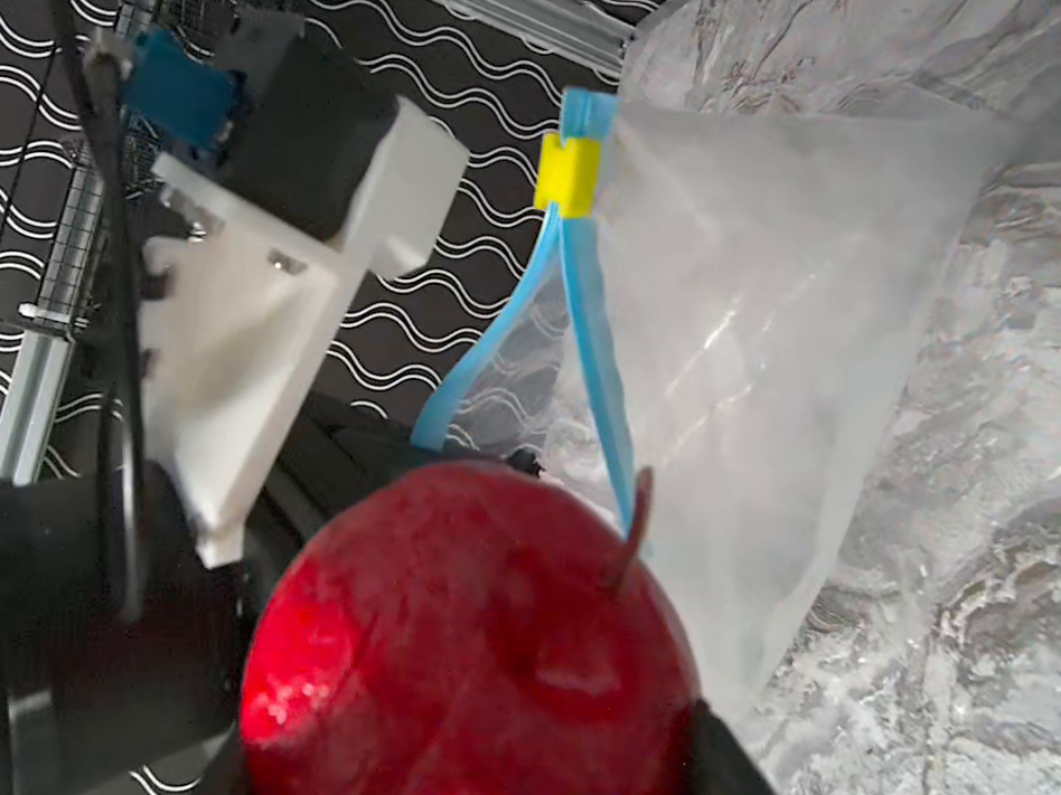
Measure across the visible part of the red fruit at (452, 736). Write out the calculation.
Actual size ≈ 5.0 cm
Opposite edges: (242, 717), (685, 757)
Size in pixels = √((685 − 242)² + (757 − 717)²) = 445 px
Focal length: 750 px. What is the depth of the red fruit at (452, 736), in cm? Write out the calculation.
Depth = focal length × actual size / size in pixels = 750 × 5.0 / 445 = 8.4 cm
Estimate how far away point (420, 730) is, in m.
0.079
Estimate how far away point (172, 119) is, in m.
0.131
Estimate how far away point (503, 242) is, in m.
0.695
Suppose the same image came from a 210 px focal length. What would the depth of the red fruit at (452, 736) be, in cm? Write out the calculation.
Depth = focal length × actual size / size in pixels = 210 × 5.0 / 445 = 2.4 cm
